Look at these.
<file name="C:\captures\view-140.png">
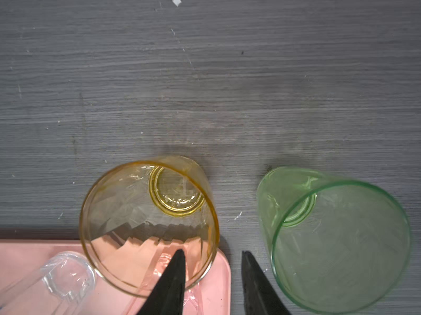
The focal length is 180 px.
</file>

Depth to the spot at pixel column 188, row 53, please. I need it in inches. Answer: From the lens, the spot at pixel column 188, row 53 is about 6.9 in away.
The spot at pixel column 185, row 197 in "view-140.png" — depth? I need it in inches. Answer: The camera depth at the spot at pixel column 185, row 197 in "view-140.png" is 7.7 in.
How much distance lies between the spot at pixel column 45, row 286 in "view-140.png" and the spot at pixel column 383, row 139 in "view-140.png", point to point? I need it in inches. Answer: In the real scene, the spot at pixel column 45, row 286 in "view-140.png" and the spot at pixel column 383, row 139 in "view-140.png" are separated by 16.3 in, point to point.
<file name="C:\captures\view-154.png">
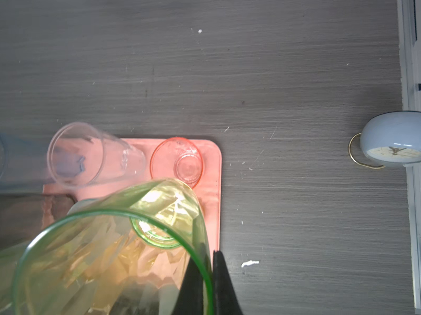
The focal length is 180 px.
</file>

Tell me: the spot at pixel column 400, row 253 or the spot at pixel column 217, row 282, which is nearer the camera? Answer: For the spot at pixel column 400, row 253 versus the spot at pixel column 217, row 282, closer to the camera is the spot at pixel column 217, row 282.
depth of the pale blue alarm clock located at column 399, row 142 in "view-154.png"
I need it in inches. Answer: The distance between the lens and the pale blue alarm clock located at column 399, row 142 in "view-154.png" is 9.5 in.
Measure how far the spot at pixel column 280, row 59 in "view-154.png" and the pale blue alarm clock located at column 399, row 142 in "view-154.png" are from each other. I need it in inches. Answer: The real-world distance between the spot at pixel column 280, row 59 in "view-154.png" and the pale blue alarm clock located at column 399, row 142 in "view-154.png" is approximately 9.4 in.
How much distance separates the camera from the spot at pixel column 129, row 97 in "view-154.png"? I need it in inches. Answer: The distance from the camera to the spot at pixel column 129, row 97 in "view-154.png" comes out to 15.5 in.
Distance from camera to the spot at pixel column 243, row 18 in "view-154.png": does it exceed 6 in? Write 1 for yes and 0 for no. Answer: 1
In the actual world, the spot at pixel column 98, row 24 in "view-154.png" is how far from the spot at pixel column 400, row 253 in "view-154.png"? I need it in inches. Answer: A straight line from the spot at pixel column 98, row 24 in "view-154.png" to the spot at pixel column 400, row 253 in "view-154.png" would be 29.6 in long.
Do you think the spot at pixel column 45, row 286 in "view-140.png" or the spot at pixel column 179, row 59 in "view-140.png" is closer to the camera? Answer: When the spot at pixel column 45, row 286 in "view-140.png" and the spot at pixel column 179, row 59 in "view-140.png" are compared by distance to the camera, the closer is the spot at pixel column 179, row 59 in "view-140.png".
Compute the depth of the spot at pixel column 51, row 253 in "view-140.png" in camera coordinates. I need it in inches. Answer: In camera coordinates, the spot at pixel column 51, row 253 in "view-140.png" has a depth of 8.3 in.
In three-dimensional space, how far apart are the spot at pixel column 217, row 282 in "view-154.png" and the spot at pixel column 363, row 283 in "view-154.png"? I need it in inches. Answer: The vector from the spot at pixel column 217, row 282 in "view-154.png" to the spot at pixel column 363, row 283 in "view-154.png" has a length of 15.4 in.
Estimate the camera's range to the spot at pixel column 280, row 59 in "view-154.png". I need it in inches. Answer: The camera sees the spot at pixel column 280, row 59 in "view-154.png" at a depth of 14.1 in.
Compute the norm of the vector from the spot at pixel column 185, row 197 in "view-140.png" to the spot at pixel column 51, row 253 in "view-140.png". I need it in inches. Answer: The 3D distance between the spot at pixel column 185, row 197 in "view-140.png" and the spot at pixel column 51, row 253 in "view-140.png" comes to 6.7 in.
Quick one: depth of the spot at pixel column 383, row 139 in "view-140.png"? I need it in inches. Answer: The distance between the lens and the spot at pixel column 383, row 139 in "view-140.png" is 7.1 in.
